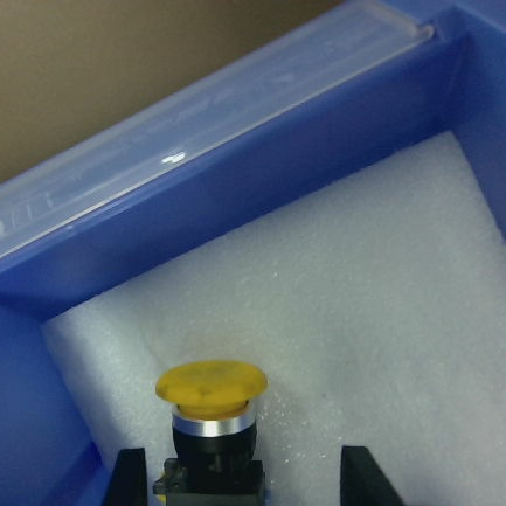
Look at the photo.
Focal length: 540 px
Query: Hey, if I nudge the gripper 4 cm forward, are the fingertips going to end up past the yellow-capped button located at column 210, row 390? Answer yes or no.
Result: yes
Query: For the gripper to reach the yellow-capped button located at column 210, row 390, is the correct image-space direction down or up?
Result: up
